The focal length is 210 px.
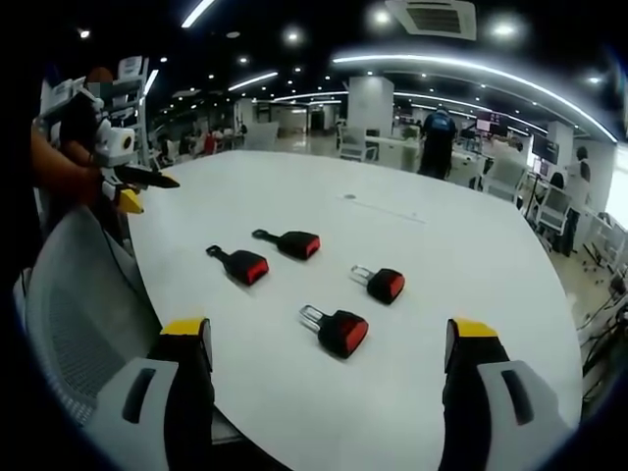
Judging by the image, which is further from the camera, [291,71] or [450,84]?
[291,71]

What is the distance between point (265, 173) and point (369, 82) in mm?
4607

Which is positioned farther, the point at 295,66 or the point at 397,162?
the point at 295,66

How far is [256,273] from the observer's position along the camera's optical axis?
32.2 centimetres

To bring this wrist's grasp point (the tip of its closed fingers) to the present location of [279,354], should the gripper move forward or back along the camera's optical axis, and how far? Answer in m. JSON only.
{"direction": "forward", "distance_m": 0.091}

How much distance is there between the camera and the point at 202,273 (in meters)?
0.338

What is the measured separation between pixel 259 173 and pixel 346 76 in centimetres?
496.5

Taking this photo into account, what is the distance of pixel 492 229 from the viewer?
532mm

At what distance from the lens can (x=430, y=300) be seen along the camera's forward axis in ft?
0.957

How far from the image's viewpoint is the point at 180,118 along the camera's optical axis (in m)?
4.013

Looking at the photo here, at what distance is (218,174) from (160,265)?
83.5 cm

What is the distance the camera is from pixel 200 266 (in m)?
0.354

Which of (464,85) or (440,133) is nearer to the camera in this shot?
(440,133)

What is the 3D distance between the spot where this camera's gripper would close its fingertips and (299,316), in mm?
160

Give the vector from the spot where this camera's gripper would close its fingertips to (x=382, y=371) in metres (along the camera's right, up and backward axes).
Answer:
(0.070, -0.100, -0.070)

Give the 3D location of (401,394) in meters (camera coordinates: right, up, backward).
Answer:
(0.092, -0.180, -0.164)

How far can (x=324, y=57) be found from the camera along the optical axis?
349.6 centimetres

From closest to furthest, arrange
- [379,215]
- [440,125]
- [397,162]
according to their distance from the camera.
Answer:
1. [379,215]
2. [440,125]
3. [397,162]

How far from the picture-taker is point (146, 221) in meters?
0.522

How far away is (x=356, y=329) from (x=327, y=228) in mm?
310

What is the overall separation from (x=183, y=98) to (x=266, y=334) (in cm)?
626.6

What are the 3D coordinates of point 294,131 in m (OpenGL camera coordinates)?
(-0.689, 2.870, -5.392)

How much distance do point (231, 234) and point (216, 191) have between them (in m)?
0.396

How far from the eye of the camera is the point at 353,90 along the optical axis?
13.637ft

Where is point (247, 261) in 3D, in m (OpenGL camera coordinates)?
(-0.117, -0.047, -0.324)

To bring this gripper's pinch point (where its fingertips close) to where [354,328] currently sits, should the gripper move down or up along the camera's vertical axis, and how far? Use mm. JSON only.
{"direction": "down", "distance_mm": 50}

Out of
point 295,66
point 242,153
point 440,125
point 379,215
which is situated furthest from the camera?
point 295,66
